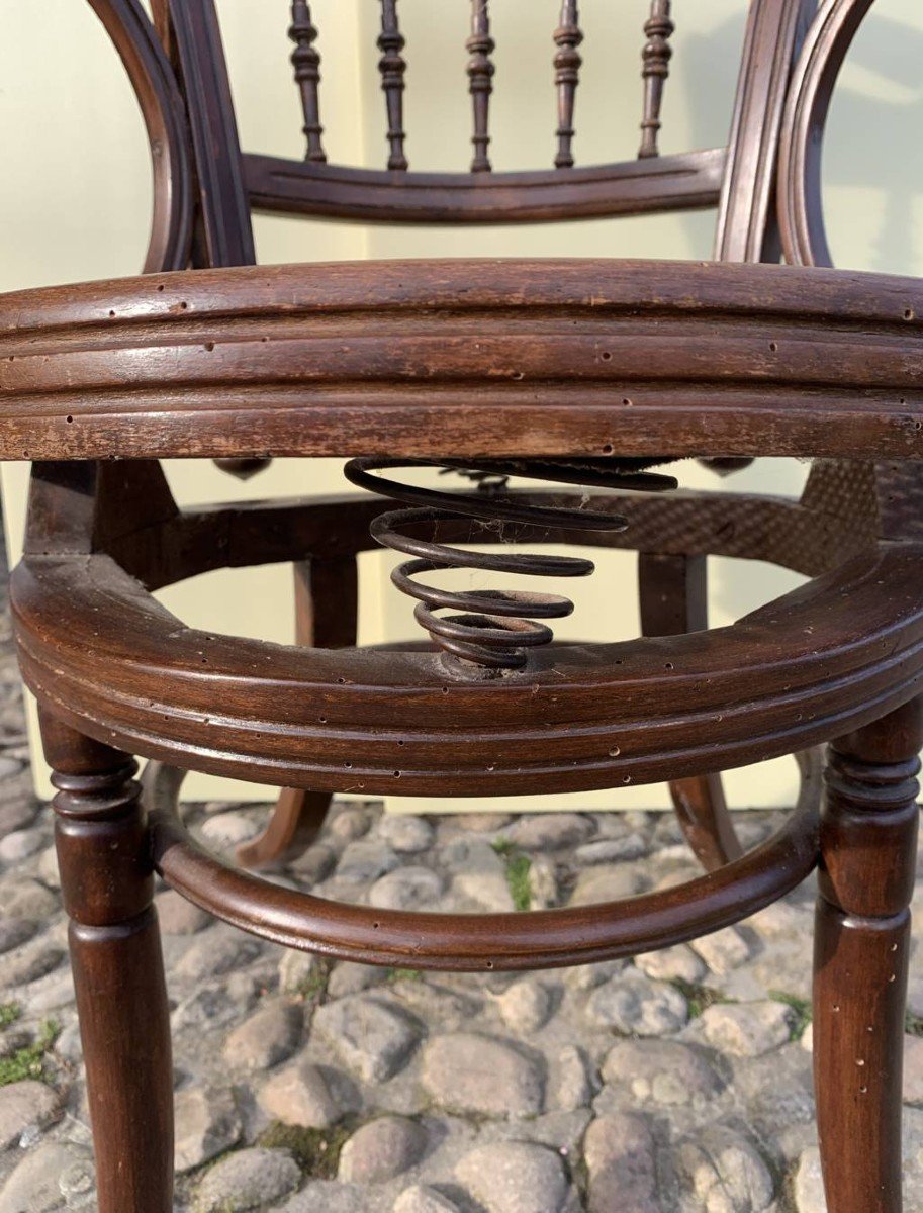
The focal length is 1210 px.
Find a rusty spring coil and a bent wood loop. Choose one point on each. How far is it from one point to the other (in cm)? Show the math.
Rusty spring coil: pixel (493, 508), depth ≈ 52.9 cm
Bent wood loop: pixel (483, 930), depth ≈ 55.2 cm
Gap across the image ≈ 19.1 cm
Depth gap = 55.2 - 52.9 = 2.3 cm
Straight-line distance = sqrt(gap across the image^2 + depth gap^2) = sqrt(19.1^2 + 2.3^2) = 19.2 cm
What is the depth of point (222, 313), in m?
0.419
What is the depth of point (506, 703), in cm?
48.0
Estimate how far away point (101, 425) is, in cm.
44.2
